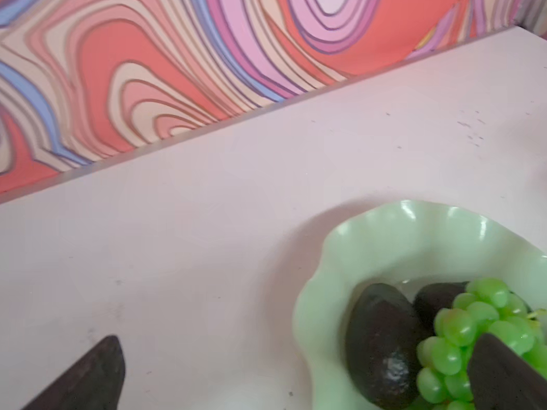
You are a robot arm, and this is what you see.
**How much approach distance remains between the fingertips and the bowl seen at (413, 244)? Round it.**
20 cm

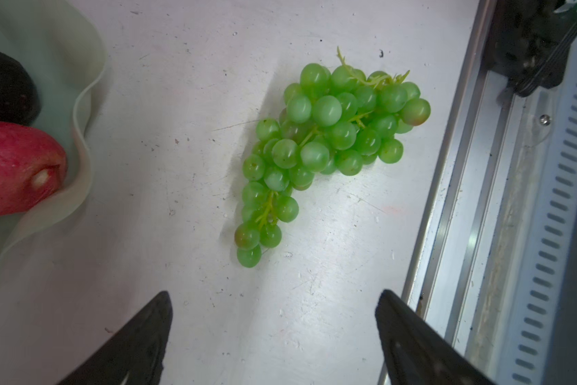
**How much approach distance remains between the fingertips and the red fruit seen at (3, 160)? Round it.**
6 cm

